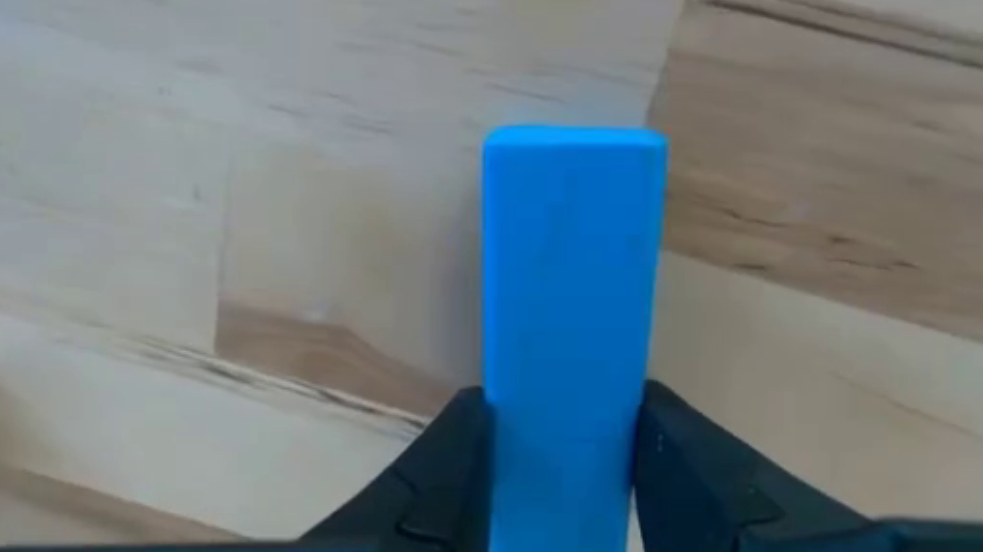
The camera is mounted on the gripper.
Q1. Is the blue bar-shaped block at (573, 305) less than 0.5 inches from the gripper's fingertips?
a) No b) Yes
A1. a)

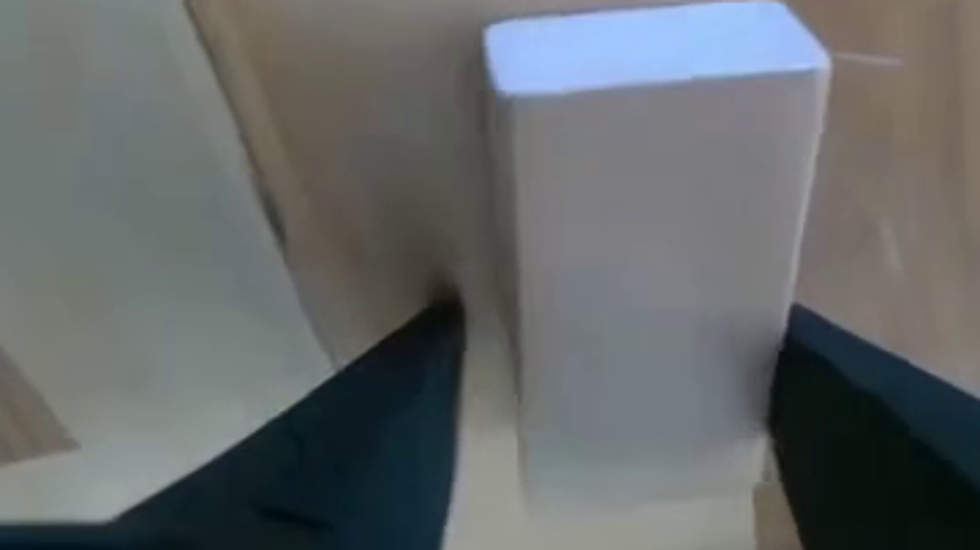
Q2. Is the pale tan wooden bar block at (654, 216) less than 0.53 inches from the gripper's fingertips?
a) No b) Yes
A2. a)

